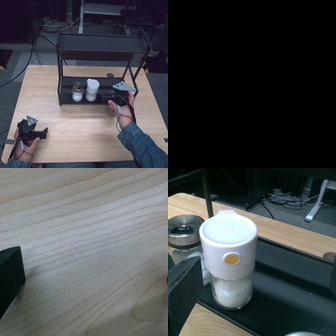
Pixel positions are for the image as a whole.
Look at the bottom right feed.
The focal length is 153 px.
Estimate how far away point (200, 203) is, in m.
0.488
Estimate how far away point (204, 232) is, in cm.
14.8
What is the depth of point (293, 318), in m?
0.221
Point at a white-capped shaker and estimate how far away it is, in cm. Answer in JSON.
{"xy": [228, 260], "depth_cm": 14.7}
